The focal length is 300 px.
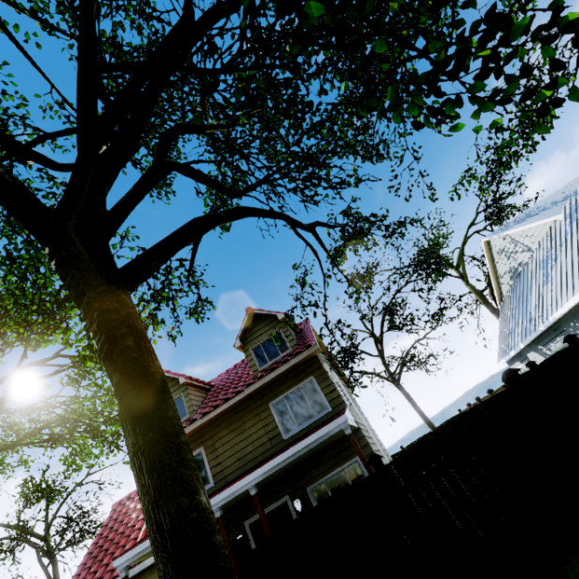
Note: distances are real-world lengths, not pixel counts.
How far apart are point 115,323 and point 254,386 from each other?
883 cm

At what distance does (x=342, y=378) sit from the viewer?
18.3 meters

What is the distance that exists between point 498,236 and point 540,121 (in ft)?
34.8

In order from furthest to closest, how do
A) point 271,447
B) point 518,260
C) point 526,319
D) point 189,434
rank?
1. point 518,260
2. point 526,319
3. point 189,434
4. point 271,447

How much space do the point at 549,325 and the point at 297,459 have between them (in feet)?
44.0

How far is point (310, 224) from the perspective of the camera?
30.9 ft

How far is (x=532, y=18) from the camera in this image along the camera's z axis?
98.3 inches

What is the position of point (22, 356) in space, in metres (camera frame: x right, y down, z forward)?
(-9.02, 2.27, 10.15)

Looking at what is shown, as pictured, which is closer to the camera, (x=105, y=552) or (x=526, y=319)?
(x=105, y=552)

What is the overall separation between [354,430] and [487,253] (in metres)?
16.6

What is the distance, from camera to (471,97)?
246cm

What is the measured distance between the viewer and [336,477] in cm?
960

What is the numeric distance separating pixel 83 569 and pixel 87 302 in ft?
52.1

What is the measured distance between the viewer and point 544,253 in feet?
49.2

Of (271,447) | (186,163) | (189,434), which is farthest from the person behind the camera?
(189,434)

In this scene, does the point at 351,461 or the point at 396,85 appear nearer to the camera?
the point at 396,85

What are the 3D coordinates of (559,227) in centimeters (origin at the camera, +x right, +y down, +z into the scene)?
(1235, -281, 1355)

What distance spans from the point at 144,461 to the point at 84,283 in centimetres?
185

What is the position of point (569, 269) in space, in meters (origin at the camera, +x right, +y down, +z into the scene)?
(11.38, -0.79, 12.06)

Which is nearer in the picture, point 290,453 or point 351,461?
point 290,453

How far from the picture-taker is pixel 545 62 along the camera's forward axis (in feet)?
29.3

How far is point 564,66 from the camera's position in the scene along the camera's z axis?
286cm

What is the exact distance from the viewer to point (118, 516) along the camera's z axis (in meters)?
14.2
